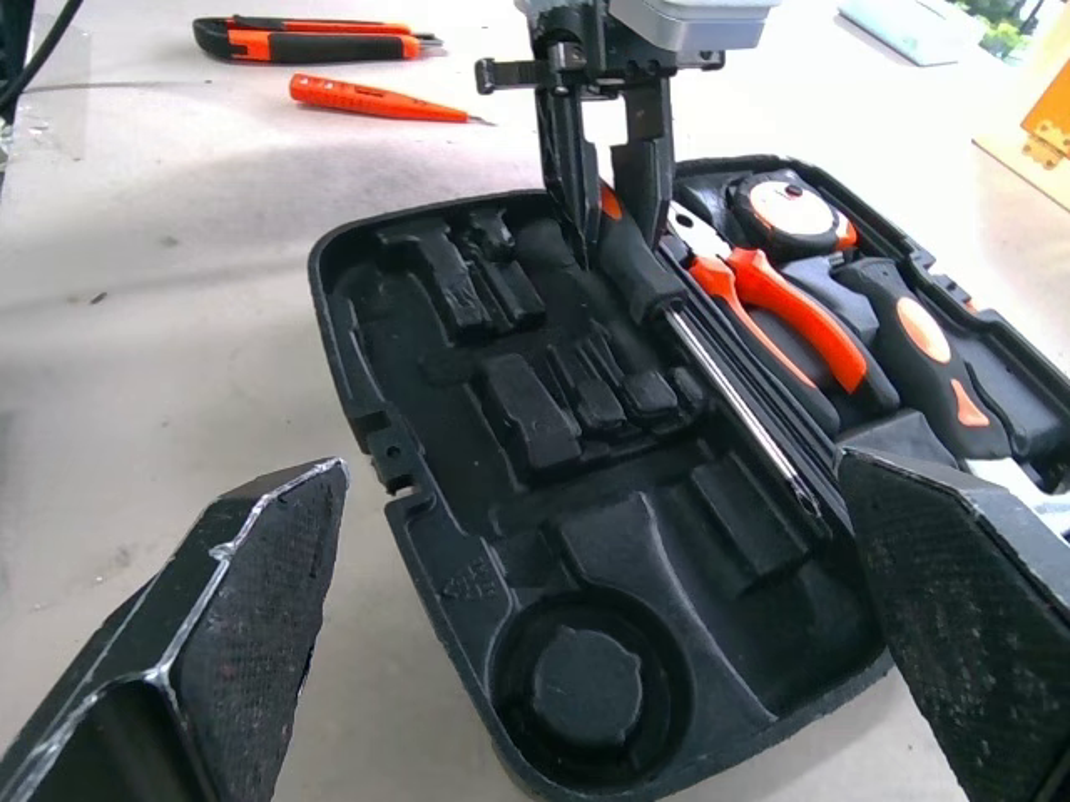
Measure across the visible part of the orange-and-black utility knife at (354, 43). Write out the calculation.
Real size ≈ 15.3 cm
Edges: (194, 38), (441, 47)
Apparent size = √((441 - 194)² + (47 - 38)²) = 247 px
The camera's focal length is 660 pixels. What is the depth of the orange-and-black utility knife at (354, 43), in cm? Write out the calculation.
Distance = focal length × real size / apparent size = 660 × 15.3 / 247 = 40.9 cm
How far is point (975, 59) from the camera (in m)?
0.539
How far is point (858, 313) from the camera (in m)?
0.280
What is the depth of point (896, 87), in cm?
49.1
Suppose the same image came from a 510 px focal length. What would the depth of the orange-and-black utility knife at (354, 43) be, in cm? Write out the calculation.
Distance = focal length × real size / apparent size = 510 × 15.3 / 247 = 31.6 cm
